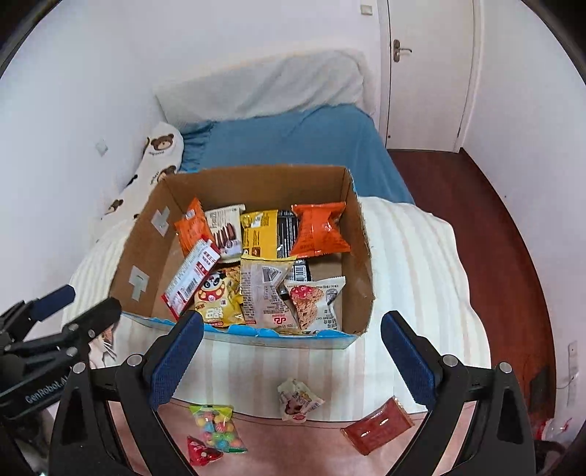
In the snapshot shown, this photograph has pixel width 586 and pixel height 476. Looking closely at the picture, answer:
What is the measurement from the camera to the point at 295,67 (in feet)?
4.079

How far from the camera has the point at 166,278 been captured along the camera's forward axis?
390 millimetres

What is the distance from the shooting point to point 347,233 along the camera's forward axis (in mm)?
350

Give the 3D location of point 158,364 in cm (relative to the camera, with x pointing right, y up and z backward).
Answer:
(-5.0, -4.3, -6.4)

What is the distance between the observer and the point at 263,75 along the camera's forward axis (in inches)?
50.73

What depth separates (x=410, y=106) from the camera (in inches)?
60.83

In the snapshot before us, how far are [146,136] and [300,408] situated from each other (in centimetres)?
190.1

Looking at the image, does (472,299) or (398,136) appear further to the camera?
(398,136)

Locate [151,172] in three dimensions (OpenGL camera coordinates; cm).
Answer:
(-95.0, 49.7, -123.4)

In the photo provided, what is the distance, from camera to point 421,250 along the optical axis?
0.394 metres

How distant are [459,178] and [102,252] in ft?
8.020

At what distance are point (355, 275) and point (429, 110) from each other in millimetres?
2155

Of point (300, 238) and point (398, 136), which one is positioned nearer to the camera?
point (300, 238)

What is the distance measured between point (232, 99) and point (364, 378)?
1851 millimetres

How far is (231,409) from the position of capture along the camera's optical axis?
0.277 m

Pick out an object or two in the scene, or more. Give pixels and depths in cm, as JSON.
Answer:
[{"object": "cream striped blanket", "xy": [414, 264], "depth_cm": 37.6}, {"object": "crumpled wrapper", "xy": [297, 400], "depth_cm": 28.1}, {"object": "red sachet", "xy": [377, 426], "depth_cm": 24.2}, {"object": "orange pouch", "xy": [318, 230], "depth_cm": 34.6}, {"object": "candy bag", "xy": [216, 427], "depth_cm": 26.1}]

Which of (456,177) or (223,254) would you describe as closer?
(223,254)

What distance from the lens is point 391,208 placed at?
0.472 m
